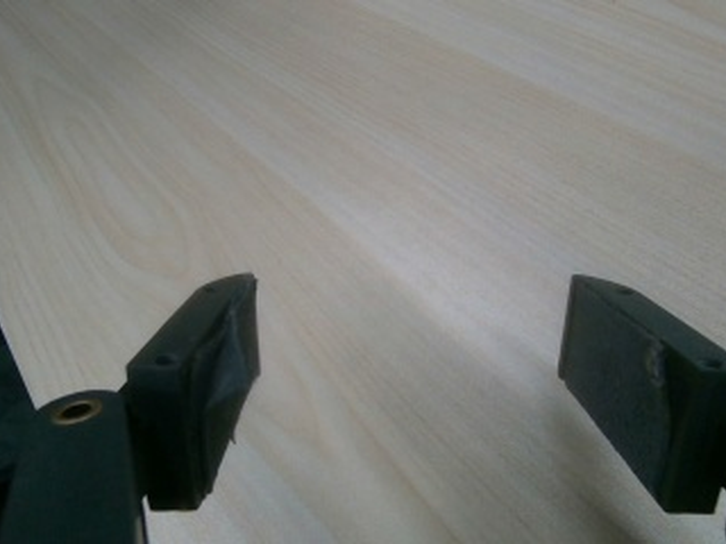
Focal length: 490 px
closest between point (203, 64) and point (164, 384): Point (164, 384).
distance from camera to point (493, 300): 136 millimeters.
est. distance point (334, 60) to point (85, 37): 157 millimeters.
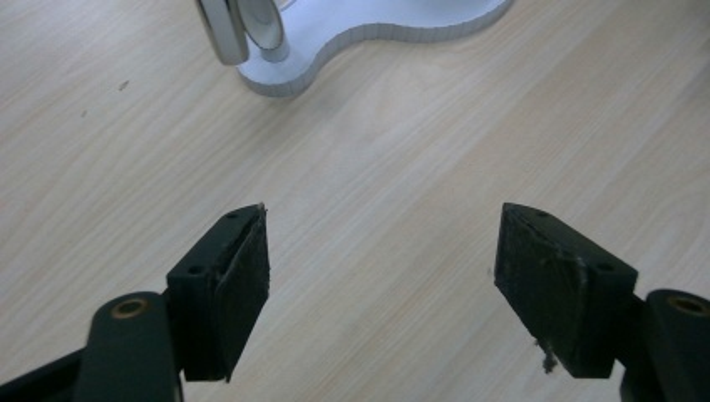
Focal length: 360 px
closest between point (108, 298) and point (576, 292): Point (576, 292).
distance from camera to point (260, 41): 224 millimeters.
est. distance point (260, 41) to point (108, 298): 185 millimeters.
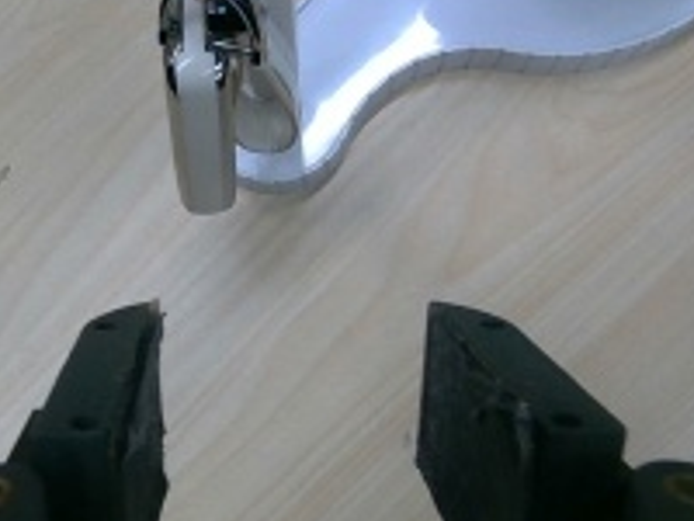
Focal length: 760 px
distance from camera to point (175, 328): 284 millimeters.
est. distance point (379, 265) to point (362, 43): 83 millimeters.
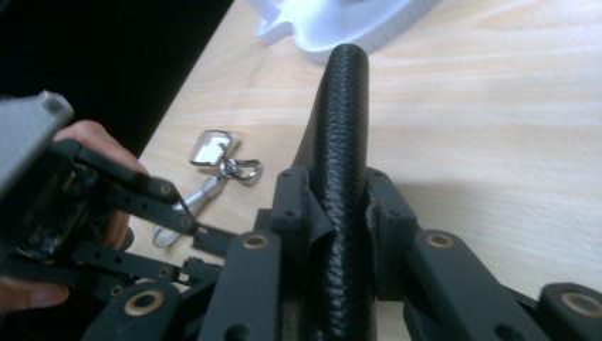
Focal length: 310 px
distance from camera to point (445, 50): 176 millimeters.
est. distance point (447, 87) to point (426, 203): 67 millimeters.
